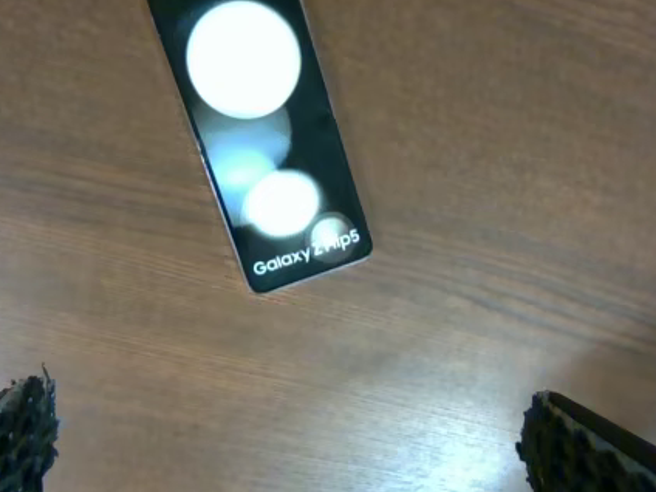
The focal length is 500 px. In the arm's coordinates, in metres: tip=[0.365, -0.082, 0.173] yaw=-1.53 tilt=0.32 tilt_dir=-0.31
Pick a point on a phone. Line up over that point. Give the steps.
Phone: at (225, 5)
Where the gripper would land: (260, 250)
Error right in the picture ≈ -0.017 m
Error up in the picture ≈ 0.122 m
Picture right, in the arm's axes = (cos(yaw), sin(yaw)) = (cos(-1.53), sin(-1.53)) = (0.041, -0.999)
Picture up, in the arm's axes = (-sin(yaw), cos(yaw)) = (0.999, 0.041)
Move = error right × picture right + error up × picture up = -0.017 × (0.041, -0.999) + 0.122 × (0.999, 0.041) = (0.121, 0.022) m
Goal = tip + move = (0.365, -0.082) + (0.121, 0.022) = (0.486, -0.060) m
Distance to move = √(0.121² + 0.022²) = 0.123 m
Lined up already (within 0.02 m)? 0.123 ≥ 0.02, so no
